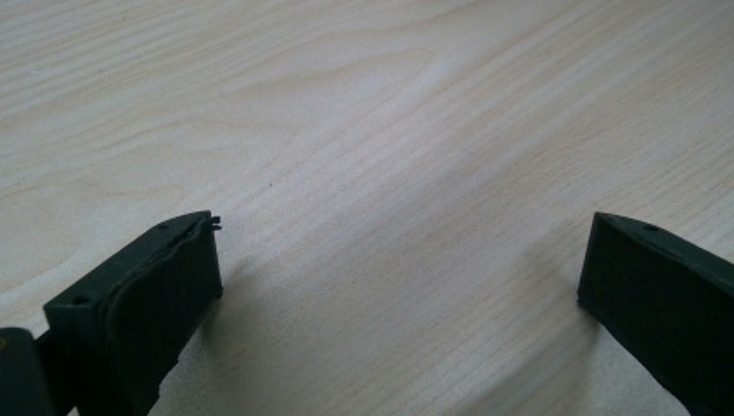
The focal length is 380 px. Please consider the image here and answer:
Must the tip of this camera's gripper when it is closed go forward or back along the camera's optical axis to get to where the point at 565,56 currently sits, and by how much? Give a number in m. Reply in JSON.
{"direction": "forward", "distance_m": 0.019}

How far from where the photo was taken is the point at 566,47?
0.134m

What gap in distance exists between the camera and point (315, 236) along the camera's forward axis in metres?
0.103

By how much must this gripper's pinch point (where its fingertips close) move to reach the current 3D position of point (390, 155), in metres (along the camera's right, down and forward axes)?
(-0.003, -0.024, 0.001)

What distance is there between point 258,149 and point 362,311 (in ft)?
0.191

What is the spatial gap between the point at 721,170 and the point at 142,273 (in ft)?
0.506

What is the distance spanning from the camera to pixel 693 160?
4.48 inches

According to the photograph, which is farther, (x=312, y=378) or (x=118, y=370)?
(x=312, y=378)

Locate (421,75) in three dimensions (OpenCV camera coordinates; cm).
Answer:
(1.9, -4.5, 12.9)

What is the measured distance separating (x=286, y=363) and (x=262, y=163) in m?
0.057

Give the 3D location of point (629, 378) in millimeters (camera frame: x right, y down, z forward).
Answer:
(62, 40, 88)

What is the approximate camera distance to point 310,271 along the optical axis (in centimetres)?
9.9

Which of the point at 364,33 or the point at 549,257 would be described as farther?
the point at 364,33

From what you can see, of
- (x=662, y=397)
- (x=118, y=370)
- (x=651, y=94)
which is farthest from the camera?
(x=651, y=94)

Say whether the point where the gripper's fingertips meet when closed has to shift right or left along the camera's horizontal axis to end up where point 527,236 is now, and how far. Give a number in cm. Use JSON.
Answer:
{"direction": "right", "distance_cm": 3.4}

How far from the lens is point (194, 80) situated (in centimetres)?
12.8

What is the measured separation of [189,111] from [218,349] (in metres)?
0.076

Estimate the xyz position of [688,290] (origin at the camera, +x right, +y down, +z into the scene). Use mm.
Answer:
(52, 13, 60)

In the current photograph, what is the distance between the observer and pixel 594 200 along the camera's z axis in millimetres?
108

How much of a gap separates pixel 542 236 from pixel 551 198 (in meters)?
0.013

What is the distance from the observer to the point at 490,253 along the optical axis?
0.101 metres

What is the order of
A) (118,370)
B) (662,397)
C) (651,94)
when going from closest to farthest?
1. (118,370)
2. (662,397)
3. (651,94)

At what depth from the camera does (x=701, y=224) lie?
4.12 inches

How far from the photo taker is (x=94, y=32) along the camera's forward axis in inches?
5.44

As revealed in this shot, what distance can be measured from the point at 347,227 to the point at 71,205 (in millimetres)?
80

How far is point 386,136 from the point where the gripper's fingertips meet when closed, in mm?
30
